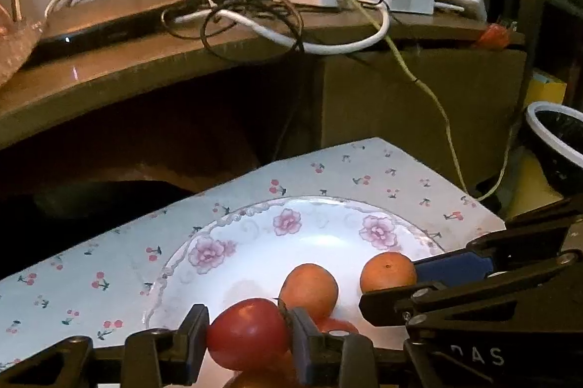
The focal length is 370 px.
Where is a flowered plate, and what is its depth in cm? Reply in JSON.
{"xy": [245, 255], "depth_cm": 24.4}
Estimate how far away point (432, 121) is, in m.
0.397
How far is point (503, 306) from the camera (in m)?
0.087
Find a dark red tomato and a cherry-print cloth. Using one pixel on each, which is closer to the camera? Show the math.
Dark red tomato: at (247, 337), depth ~ 13.6 cm
Cherry-print cloth: at (91, 290), depth ~ 24.7 cm
Comparison: 13.6 < 24.7
Answer: dark red tomato
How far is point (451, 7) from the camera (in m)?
0.471
